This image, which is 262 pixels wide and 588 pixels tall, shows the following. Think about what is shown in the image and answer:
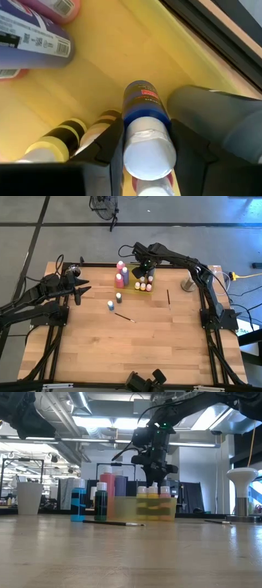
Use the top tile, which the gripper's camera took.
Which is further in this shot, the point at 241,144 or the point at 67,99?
the point at 67,99

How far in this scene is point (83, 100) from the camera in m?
0.211

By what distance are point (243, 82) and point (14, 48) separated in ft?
0.727

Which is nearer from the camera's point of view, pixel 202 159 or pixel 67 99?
pixel 202 159

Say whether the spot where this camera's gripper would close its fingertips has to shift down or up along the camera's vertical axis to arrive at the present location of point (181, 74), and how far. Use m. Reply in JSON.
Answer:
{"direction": "up", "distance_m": 0.045}

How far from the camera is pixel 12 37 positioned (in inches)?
4.12

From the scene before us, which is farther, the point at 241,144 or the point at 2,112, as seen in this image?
the point at 2,112

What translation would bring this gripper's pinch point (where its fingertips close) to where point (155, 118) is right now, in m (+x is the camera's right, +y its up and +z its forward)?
(0.004, 0.006, -0.004)

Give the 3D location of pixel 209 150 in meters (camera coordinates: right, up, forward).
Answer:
(0.030, -0.020, 0.068)

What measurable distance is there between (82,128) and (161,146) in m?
0.134

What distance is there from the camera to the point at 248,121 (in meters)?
0.073

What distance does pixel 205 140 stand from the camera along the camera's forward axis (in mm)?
76

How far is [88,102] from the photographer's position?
0.693ft

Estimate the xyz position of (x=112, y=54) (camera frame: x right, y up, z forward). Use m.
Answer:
(-0.021, 0.050, 0.202)

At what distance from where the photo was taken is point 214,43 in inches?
7.56

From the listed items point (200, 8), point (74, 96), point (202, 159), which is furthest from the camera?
point (74, 96)

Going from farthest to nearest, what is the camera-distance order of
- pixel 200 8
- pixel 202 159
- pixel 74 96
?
1. pixel 74 96
2. pixel 200 8
3. pixel 202 159

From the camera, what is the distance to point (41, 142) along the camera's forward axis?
142 millimetres

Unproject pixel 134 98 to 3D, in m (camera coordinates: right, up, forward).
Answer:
(0.002, -0.001, 0.126)

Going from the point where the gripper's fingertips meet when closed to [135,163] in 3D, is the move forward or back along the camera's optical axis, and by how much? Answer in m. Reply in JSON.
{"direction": "back", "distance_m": 0.022}

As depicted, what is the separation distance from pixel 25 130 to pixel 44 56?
120 millimetres

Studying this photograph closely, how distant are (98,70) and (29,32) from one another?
0.301ft

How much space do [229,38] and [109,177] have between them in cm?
19.2

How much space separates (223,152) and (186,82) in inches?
5.73

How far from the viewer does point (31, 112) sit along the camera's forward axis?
0.216 metres

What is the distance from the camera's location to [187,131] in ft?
0.284

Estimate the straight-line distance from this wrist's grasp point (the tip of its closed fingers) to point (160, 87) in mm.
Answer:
104
